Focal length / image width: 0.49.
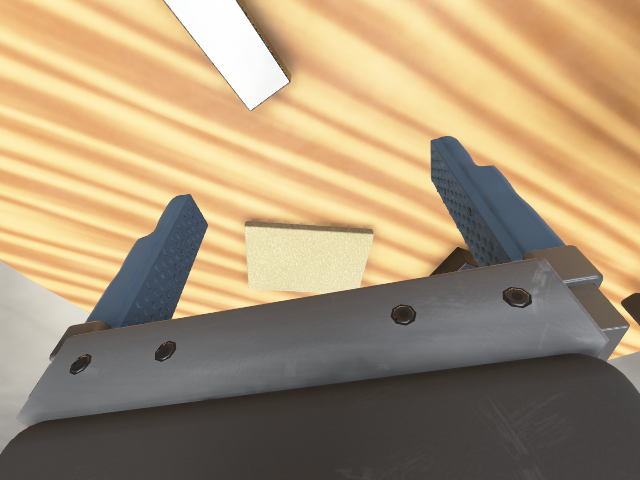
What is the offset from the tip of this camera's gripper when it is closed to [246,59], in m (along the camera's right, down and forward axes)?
(-0.052, -0.113, 0.097)

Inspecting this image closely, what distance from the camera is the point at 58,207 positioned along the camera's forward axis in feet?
1.17

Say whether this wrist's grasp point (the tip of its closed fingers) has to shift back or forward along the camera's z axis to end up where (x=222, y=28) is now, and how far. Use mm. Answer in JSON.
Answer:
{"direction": "forward", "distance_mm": 83}

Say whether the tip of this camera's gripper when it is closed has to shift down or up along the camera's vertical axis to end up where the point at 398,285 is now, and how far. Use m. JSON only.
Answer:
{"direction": "down", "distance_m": 0.035}

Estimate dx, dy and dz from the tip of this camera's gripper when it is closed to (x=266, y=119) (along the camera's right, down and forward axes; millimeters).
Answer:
(-44, -85, 146)

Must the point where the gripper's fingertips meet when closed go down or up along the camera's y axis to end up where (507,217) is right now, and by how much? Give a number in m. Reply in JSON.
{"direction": "down", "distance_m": 0.019}

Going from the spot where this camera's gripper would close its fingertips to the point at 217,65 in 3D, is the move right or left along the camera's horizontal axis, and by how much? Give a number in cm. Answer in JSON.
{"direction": "left", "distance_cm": 7.5}

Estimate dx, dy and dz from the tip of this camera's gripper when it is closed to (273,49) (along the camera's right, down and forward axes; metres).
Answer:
(-0.032, -0.125, 0.103)

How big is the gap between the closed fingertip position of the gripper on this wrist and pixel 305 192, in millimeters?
200

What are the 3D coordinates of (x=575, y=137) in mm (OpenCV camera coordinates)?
(249, -100, 316)

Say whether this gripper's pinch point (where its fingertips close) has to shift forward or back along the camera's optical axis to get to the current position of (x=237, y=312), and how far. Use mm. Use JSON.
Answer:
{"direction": "back", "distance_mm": 80}

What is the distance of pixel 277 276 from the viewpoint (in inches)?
16.59

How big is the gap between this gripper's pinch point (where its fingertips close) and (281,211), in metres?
0.22

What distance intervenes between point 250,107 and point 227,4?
0.232 ft

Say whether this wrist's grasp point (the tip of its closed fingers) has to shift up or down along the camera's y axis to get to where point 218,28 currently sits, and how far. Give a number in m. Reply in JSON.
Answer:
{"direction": "up", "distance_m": 0.128}

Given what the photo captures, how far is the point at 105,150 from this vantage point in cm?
31.5

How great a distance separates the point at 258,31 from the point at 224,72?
0.04 meters

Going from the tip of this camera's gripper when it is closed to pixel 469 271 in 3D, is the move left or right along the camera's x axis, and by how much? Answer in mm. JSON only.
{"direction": "right", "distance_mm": 36}

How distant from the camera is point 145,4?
0.24m

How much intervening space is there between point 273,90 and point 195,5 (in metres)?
0.07
